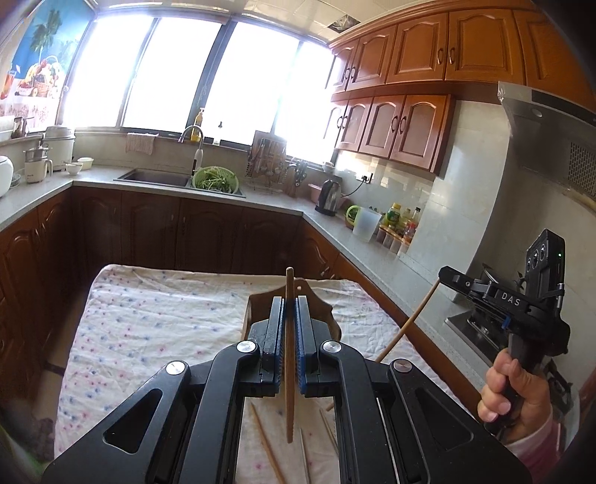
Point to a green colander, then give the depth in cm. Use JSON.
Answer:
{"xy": [215, 180], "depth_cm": 137.2}

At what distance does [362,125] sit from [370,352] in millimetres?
1352

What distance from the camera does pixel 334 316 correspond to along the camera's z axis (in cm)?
58.0

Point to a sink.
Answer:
(157,177)

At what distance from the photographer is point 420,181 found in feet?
3.882

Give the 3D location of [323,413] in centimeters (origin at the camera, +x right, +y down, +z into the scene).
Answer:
(6.2, 28.7, 31.0)

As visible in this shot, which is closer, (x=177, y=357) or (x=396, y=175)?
(x=177, y=357)

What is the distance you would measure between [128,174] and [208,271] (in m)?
0.822

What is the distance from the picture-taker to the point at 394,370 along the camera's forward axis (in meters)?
0.064

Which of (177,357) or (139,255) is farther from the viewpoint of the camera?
(139,255)

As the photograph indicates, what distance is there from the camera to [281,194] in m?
1.661

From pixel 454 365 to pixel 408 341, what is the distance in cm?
16.3

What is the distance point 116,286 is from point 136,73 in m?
1.851

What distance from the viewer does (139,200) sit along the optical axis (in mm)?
1019

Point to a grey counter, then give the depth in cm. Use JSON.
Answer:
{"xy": [272, 203], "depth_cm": 135.8}

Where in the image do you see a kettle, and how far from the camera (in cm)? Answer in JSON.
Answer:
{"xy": [330, 196], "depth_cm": 144.8}

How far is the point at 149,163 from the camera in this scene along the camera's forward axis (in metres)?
1.389

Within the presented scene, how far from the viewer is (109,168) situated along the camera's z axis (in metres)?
1.193

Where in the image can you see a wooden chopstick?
(289, 391)

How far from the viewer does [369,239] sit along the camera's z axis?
1.169 m

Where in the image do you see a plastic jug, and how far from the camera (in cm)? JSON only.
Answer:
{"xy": [366, 223], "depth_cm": 113.7}

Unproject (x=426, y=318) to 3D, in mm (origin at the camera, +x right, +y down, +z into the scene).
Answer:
(423, 225, 578)

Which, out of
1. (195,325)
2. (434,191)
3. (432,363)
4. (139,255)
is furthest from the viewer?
(139,255)
